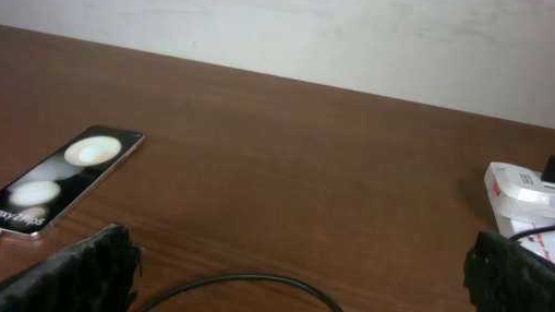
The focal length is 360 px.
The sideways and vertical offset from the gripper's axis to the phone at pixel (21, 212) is 25.1 centimeters left and 13.5 centimeters down.
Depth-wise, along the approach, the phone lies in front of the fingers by 17.1 centimeters.
